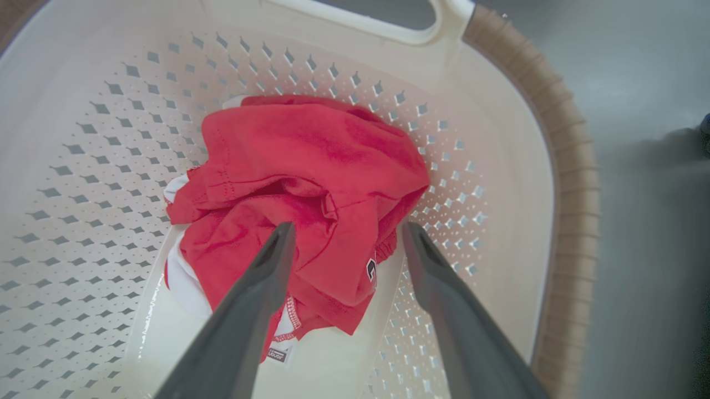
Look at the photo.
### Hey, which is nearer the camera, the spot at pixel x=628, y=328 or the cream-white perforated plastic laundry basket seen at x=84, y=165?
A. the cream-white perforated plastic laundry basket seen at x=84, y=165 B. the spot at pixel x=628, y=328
A.

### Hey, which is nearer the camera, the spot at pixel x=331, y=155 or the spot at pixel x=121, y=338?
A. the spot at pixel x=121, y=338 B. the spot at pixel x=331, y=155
B.

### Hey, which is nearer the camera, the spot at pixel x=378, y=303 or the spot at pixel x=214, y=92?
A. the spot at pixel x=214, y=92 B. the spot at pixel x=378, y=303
A.

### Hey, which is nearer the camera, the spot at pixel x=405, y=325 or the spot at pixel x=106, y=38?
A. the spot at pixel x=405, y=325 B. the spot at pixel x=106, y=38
B.

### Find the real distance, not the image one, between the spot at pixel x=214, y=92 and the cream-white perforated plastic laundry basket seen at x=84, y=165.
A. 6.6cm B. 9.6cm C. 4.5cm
B.

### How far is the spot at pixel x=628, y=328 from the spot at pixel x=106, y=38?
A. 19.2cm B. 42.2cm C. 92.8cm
B.

